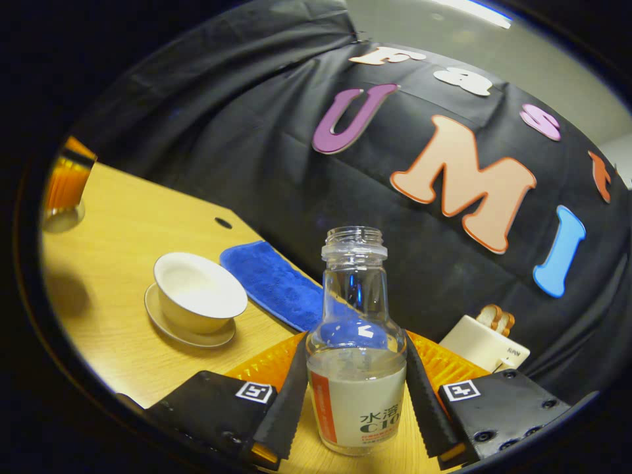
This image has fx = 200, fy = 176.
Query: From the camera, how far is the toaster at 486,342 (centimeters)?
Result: Approximately 19.4 cm
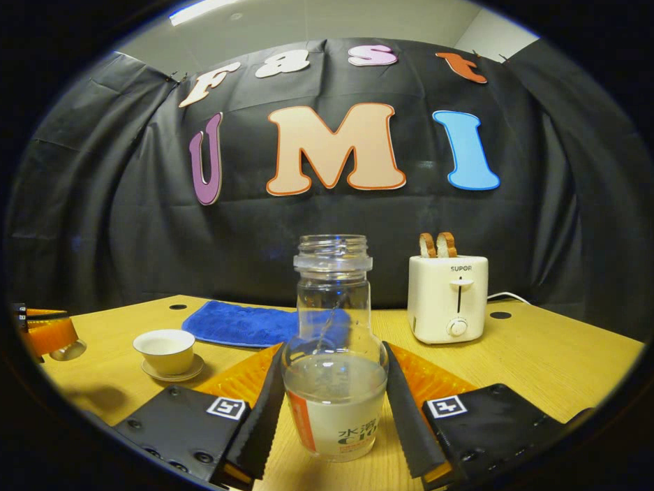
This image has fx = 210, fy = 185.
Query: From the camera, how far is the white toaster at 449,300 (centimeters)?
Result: Approximately 27.3 cm
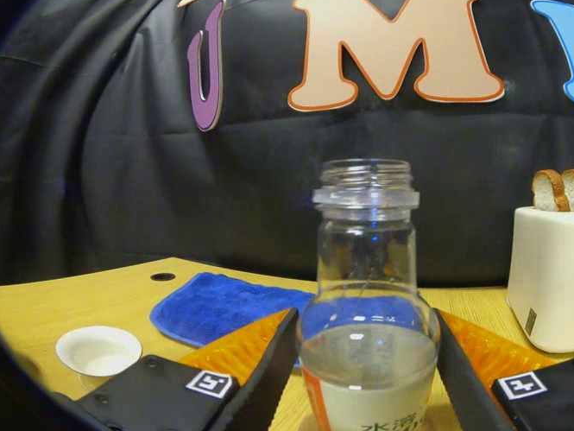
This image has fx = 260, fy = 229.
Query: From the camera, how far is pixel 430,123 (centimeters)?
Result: Approximately 33.5 cm
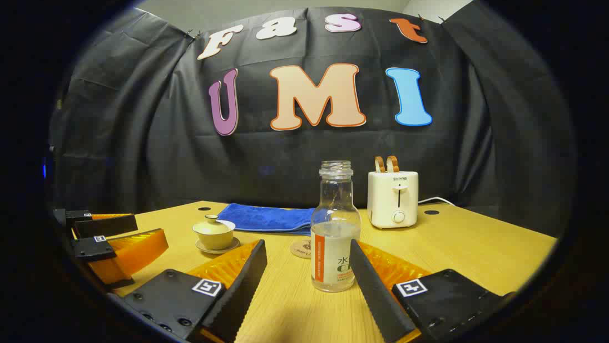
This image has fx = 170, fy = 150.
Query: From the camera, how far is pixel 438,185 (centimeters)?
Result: Approximately 52.5 cm
